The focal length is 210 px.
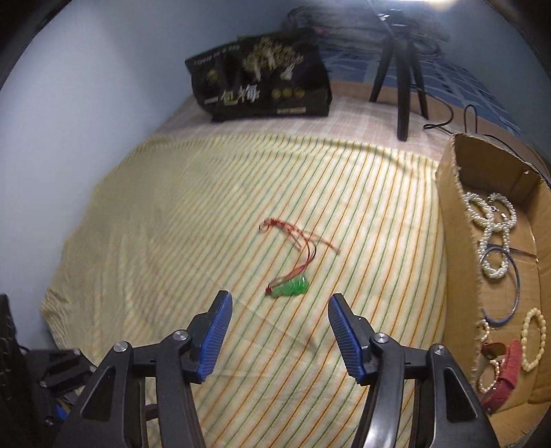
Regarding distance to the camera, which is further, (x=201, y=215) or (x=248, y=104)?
(x=248, y=104)

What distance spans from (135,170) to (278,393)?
1.398 ft

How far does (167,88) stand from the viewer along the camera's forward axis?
0.405 metres

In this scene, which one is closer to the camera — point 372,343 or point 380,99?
point 372,343

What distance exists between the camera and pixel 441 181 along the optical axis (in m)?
0.156

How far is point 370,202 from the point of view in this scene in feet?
0.615

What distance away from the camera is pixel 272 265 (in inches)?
6.98

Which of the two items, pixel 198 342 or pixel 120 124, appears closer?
pixel 198 342

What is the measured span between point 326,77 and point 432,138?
0.186m

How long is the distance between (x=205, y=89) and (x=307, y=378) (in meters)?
0.435

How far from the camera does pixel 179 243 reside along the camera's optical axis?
0.706ft

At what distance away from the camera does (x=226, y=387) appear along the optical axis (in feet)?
0.437

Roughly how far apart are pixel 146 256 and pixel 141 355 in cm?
18.7

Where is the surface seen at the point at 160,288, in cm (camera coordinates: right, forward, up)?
(-12.0, 19.2, -5.1)

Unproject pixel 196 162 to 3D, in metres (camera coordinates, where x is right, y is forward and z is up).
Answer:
(-0.121, 0.286, 0.115)

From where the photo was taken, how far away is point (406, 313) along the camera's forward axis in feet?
0.431

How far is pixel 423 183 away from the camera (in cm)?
18.4

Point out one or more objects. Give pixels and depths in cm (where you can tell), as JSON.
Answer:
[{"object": "small tripod", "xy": [401, 79], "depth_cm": 18.8}, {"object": "cream bead bracelet", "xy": [534, 338]}, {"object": "red strap", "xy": [506, 376]}, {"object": "thin blue bangle", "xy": [517, 283]}]
